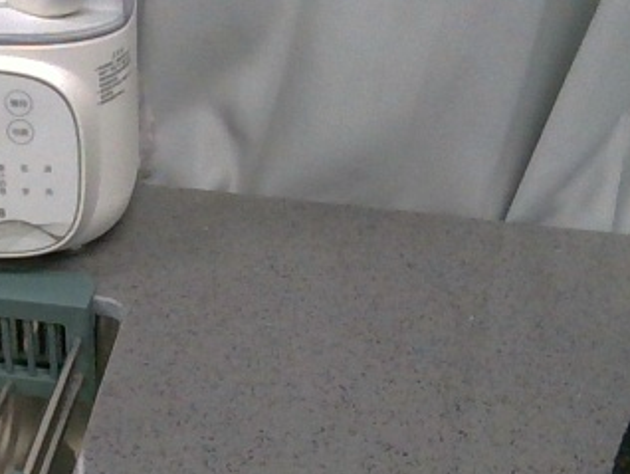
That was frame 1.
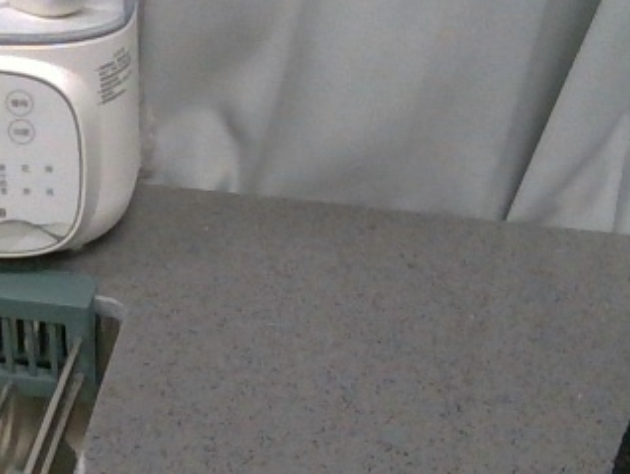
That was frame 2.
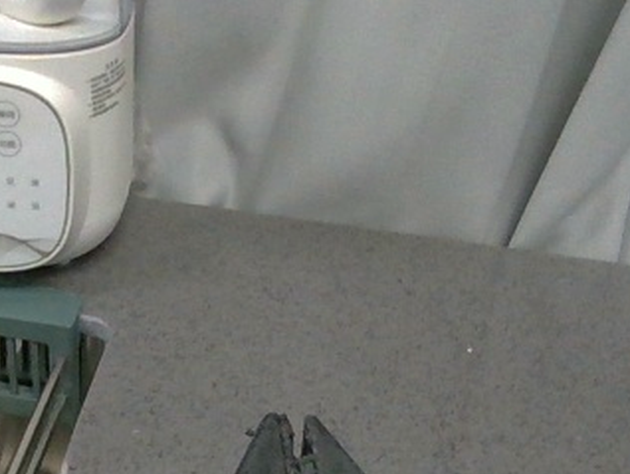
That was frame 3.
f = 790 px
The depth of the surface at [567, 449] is 0.483 meters.
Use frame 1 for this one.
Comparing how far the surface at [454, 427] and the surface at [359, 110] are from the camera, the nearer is the surface at [454, 427].
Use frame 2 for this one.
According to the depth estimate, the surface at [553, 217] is 0.730 meters from the camera.
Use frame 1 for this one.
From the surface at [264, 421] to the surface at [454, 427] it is 0.113 meters.
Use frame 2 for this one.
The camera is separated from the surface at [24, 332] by 0.542 meters.
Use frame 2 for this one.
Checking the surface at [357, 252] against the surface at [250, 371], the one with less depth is the surface at [250, 371].
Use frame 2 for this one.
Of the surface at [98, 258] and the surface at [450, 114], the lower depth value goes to the surface at [98, 258].
